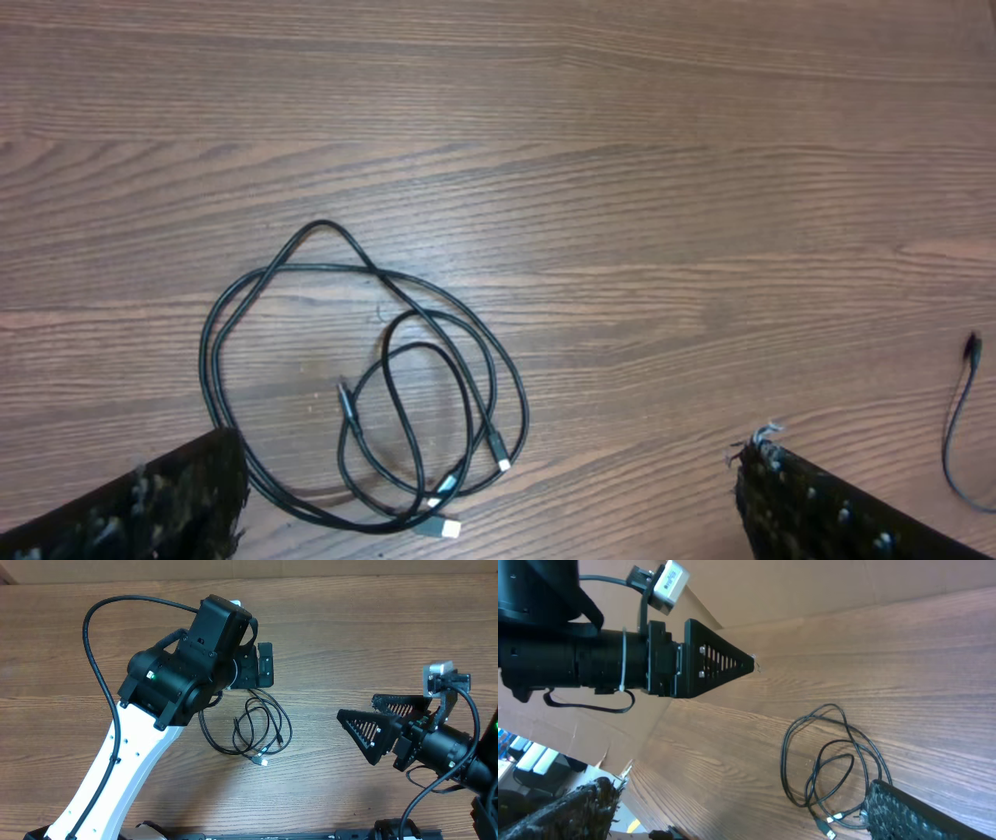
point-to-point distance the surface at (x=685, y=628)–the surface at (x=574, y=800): 169mm
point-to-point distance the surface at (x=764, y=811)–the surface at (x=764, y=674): 407mm
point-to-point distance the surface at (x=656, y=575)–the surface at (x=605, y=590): 803mm
